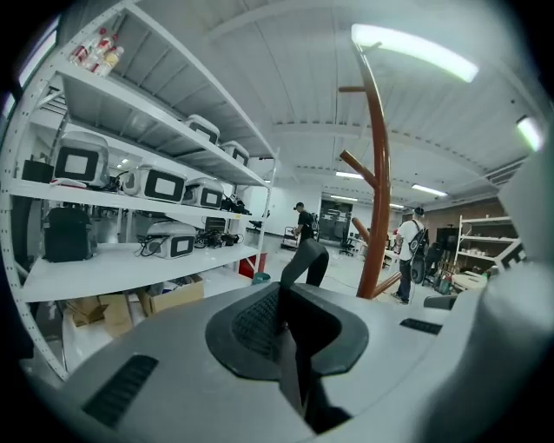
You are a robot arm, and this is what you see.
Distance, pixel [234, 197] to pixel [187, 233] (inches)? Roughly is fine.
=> 26 in
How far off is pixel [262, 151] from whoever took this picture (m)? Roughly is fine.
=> 1.51 m
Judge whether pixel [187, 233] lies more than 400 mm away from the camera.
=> yes
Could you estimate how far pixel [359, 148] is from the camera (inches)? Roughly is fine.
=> 91 in
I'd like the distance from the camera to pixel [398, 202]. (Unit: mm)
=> 3752 mm
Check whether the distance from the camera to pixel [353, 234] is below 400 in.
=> yes
